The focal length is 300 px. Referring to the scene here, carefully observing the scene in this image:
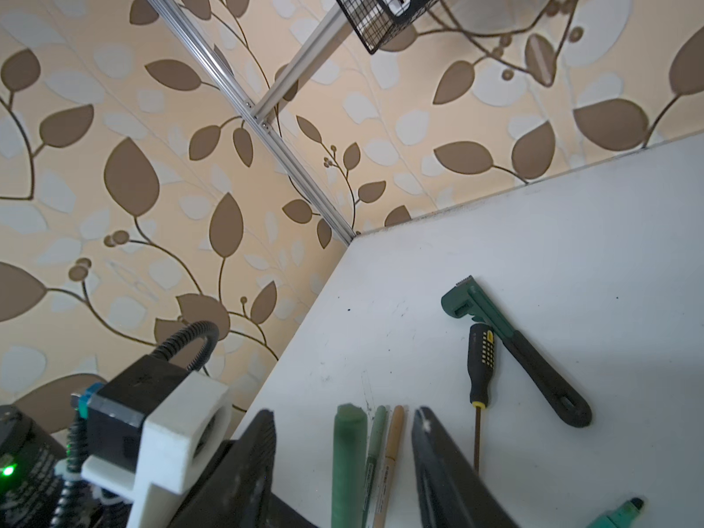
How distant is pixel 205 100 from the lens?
2.324 ft

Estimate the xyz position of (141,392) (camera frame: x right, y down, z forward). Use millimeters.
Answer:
(-85, 48, 118)

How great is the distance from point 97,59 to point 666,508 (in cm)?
98.3

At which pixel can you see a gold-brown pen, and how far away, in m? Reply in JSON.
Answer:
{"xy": [395, 434], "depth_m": 0.369}

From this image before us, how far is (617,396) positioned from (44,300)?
796 mm

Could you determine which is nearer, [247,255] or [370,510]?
[370,510]

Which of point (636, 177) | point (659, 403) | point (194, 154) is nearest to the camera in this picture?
point (659, 403)

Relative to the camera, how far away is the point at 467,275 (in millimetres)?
487

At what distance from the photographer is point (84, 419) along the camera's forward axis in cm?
12.9

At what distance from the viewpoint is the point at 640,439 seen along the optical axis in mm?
244

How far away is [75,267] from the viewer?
1.720ft

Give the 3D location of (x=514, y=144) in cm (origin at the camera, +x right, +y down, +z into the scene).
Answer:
(29.1, -20.2, 53.7)

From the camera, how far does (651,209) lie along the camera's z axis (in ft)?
1.201

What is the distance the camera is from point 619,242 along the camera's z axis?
36.4cm

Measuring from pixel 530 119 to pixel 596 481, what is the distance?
47.5 centimetres

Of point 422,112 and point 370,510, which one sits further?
point 422,112

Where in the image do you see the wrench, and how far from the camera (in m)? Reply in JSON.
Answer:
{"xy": [513, 342], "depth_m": 0.345}

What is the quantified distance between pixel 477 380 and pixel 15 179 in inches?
30.40

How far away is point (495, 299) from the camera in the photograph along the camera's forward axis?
420mm
